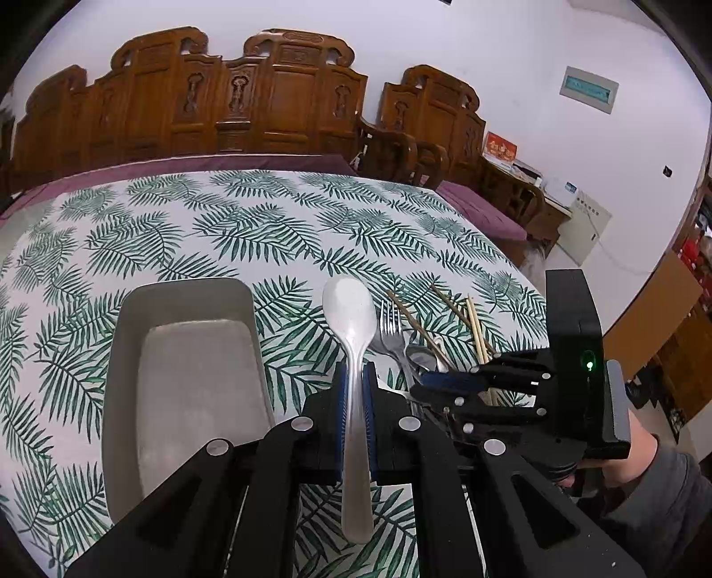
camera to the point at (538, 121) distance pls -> 1357mm.
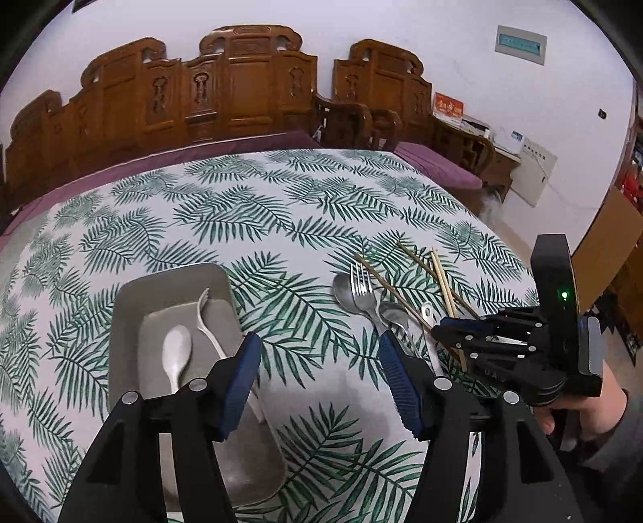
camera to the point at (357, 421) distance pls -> 187mm.
